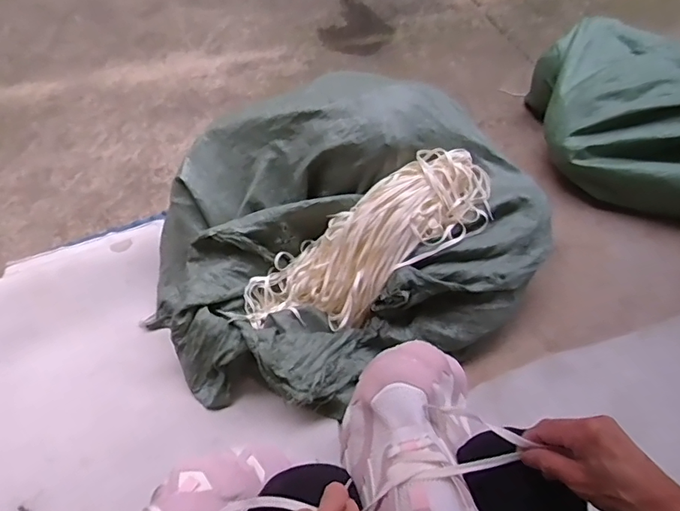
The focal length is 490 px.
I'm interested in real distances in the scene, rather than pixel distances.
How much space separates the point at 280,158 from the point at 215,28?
3.863ft

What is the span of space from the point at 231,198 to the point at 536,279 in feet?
2.264

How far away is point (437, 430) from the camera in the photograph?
1.653 ft

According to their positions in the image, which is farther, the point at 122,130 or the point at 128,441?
the point at 122,130

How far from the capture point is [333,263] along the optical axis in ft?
3.249

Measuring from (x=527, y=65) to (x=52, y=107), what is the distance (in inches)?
63.95

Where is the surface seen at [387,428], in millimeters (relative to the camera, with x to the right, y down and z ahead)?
(46, 168, 478)

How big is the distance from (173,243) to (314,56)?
1035 millimetres

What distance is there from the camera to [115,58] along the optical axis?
5.868 ft

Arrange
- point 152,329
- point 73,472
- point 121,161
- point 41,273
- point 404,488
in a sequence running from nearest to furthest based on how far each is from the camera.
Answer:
point 404,488, point 73,472, point 152,329, point 41,273, point 121,161

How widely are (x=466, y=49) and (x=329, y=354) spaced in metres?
1.294

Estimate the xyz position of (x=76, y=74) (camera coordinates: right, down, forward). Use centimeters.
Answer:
(-91.6, -63.1, 171.5)

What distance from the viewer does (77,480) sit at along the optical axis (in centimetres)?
89.9

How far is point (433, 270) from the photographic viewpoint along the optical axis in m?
0.923

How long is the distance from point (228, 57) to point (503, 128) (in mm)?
985

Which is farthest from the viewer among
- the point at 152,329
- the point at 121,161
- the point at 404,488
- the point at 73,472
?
the point at 121,161

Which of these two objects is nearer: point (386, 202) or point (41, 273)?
point (386, 202)

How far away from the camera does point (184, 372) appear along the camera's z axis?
984mm

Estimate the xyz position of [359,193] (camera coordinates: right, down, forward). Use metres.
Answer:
(0.041, -0.127, 1.014)

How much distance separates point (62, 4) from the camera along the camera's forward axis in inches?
80.43

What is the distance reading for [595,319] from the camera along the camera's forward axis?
1065 mm

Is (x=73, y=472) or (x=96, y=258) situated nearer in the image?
(x=73, y=472)

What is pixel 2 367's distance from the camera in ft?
3.359
